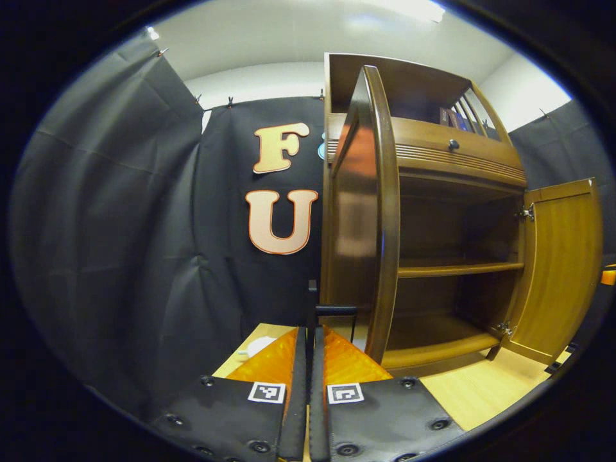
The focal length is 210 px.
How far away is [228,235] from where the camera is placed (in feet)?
3.326

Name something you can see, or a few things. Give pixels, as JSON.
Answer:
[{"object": "black handle", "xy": [336, 310]}]

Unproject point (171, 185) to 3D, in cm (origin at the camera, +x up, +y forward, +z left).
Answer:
(24.6, 79.8, 65.1)

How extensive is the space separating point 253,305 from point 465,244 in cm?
108.1

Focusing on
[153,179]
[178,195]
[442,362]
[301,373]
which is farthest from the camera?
[178,195]

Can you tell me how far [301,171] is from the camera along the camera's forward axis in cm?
94.1

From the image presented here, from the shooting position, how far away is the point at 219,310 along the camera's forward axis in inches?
36.98

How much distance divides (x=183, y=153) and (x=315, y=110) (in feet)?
2.445

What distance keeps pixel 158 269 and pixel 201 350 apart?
0.529m

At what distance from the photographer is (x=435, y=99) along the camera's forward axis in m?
0.614

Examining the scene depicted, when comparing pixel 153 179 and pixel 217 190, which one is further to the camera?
pixel 217 190

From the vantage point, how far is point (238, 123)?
1.008m

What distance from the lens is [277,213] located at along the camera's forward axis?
0.947 metres

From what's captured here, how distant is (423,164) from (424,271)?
25.2cm

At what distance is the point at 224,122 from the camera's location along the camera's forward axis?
101.7cm

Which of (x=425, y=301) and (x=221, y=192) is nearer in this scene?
(x=425, y=301)

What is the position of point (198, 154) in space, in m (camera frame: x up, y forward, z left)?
(0.497, 0.976, 0.623)

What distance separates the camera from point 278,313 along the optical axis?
980 mm
